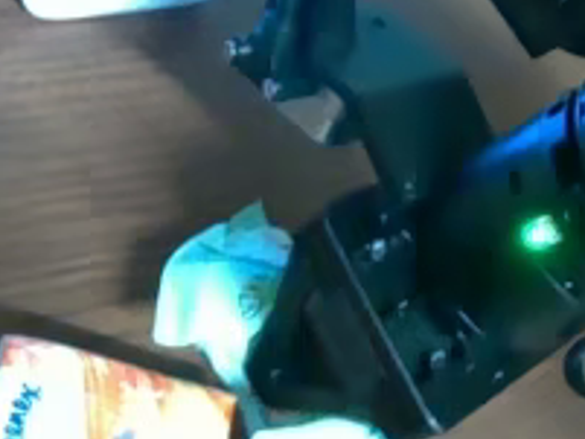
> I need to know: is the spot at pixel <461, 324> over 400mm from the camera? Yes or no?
No
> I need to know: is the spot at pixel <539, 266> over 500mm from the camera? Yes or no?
No
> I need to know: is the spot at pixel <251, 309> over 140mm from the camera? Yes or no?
Yes
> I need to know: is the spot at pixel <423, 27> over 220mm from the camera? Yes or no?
Yes
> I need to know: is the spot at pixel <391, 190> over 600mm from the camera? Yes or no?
No
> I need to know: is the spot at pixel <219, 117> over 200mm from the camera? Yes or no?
Yes
